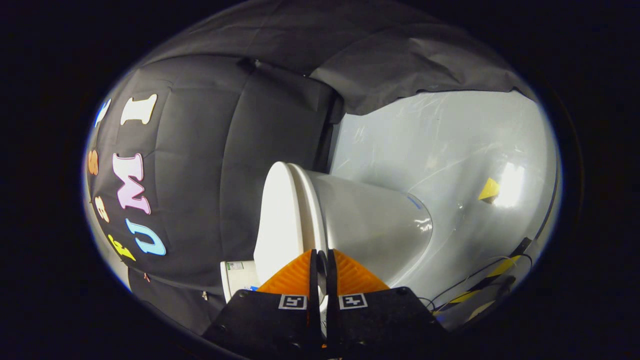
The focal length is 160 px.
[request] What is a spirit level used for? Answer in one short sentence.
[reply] It is used to check whether a surface is level or upright.
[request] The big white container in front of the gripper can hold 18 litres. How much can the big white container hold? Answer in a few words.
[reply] 18 litres
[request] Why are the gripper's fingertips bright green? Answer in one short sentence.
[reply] The gripper's fingers are orange and black, not bright green.
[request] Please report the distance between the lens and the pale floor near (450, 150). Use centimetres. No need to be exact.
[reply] 32 cm.
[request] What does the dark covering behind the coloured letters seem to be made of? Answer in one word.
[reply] Fabric
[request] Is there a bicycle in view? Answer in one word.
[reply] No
